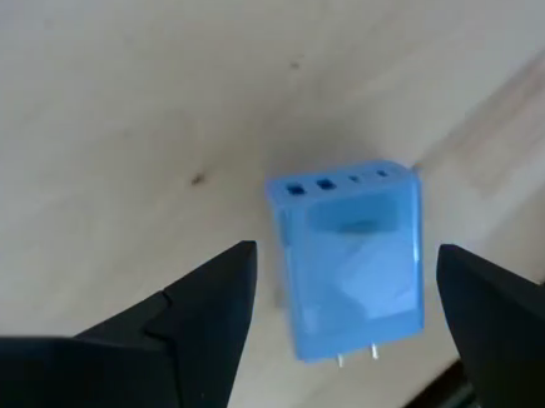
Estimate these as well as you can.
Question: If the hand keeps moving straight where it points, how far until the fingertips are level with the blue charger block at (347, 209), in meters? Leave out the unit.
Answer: 0.01

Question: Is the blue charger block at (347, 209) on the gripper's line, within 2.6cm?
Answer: yes

